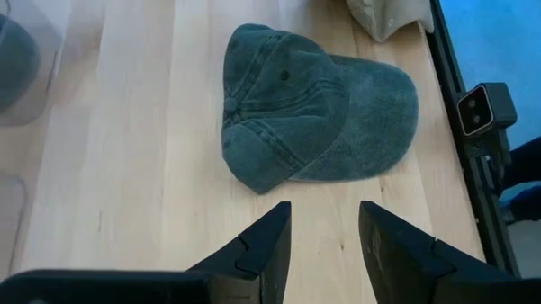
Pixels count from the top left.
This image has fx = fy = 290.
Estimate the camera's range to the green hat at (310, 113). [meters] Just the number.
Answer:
0.29
